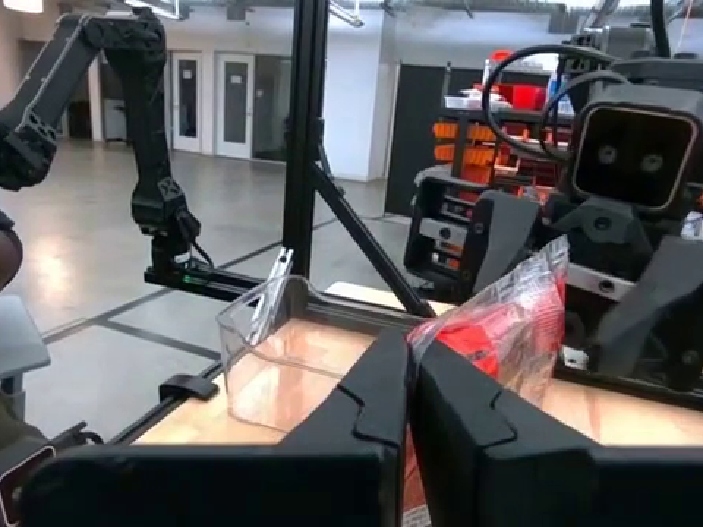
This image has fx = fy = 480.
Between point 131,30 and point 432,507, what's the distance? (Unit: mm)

738 mm

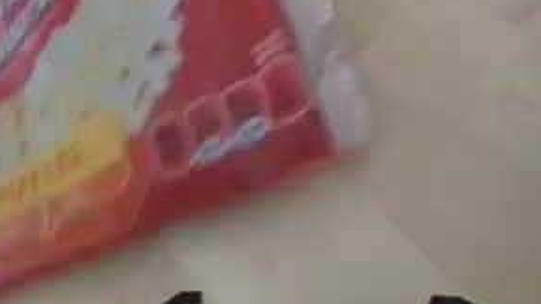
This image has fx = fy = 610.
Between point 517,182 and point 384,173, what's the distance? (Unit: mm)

29 mm

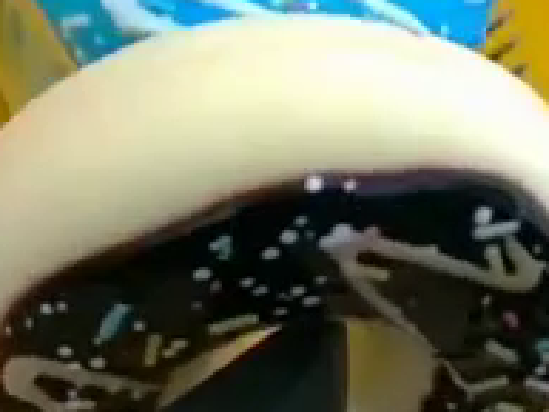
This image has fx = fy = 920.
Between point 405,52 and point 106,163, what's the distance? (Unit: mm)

30 mm

